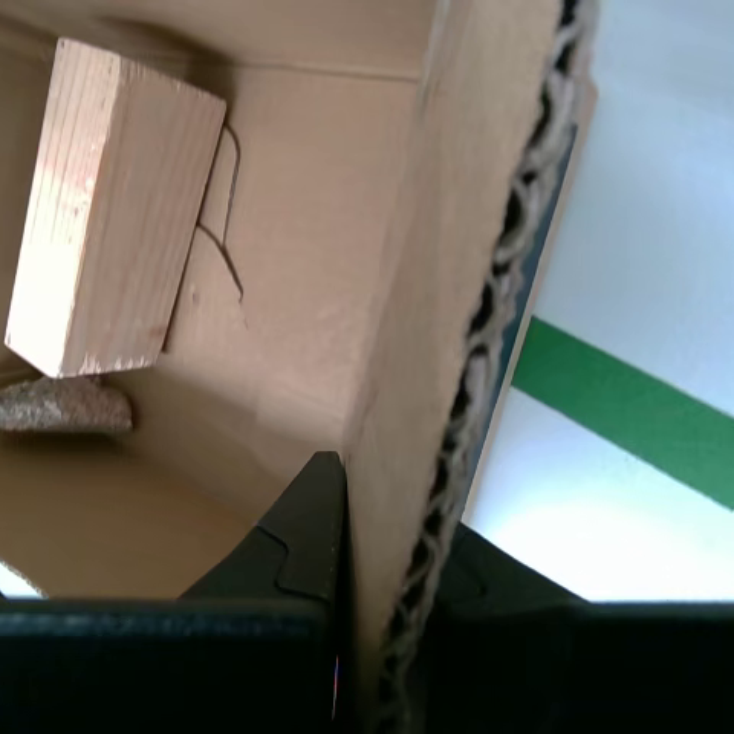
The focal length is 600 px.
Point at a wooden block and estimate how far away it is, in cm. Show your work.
Location: (130, 133)
Edge pixels: (86, 374), (143, 66)
Size in the image = sqrt((143 - 86)**2 + (374 - 66)**2) = 313 px
True size ~ 12.1 cm
Distance = focal length * true size / size in the image = 600 * 12.1 / 313 = 23.2 cm
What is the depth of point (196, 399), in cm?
28.1
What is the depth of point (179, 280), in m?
0.27
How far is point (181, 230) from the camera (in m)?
0.26
